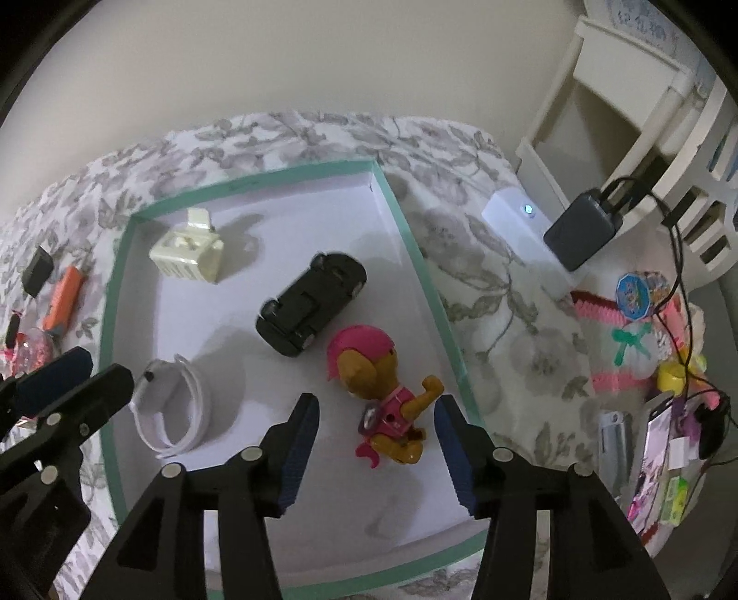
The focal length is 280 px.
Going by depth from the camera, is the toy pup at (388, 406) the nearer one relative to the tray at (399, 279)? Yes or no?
yes
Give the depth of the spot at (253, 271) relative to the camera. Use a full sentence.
The picture puts the spot at (253, 271) at a depth of 7.8 inches.
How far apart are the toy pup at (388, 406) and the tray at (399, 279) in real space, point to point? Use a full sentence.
A string stretched from the toy pup at (388, 406) to the tray at (399, 279) would measure 4.0 inches.
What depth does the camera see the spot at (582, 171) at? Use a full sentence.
Along the camera's viewing axis, the spot at (582, 171) is 15.9 inches out.
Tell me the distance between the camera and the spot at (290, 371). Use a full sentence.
The spot at (290, 371) appears at a camera distance of 6.8 inches.
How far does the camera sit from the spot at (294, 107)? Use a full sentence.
The distance from the camera to the spot at (294, 107) is 12.3 inches.
